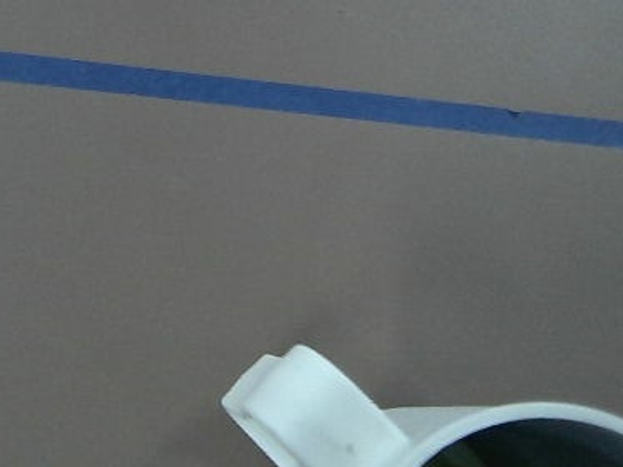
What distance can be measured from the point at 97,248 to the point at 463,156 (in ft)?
0.402

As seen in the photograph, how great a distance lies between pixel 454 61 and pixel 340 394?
0.495 ft

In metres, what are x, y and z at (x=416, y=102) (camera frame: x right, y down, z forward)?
(0.035, -0.044, 0.263)

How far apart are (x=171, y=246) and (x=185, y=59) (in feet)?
0.205

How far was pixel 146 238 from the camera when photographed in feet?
0.777

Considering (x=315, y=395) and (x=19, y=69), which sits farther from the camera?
(x=19, y=69)

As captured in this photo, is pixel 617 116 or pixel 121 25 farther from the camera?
pixel 617 116

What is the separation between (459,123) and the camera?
265 mm

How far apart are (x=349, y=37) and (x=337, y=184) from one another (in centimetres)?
5.2

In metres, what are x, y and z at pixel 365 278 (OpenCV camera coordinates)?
(0.017, 0.014, 0.248)

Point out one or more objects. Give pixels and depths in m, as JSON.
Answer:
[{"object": "cup", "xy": [320, 427], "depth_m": 0.154}]

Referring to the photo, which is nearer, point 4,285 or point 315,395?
point 315,395

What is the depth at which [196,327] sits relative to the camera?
0.235 metres

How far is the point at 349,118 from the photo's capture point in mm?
258

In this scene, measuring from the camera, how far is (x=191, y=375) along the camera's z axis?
0.761ft

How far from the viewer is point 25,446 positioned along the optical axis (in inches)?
8.64

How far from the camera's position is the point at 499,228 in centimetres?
26.0

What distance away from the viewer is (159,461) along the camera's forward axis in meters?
0.226
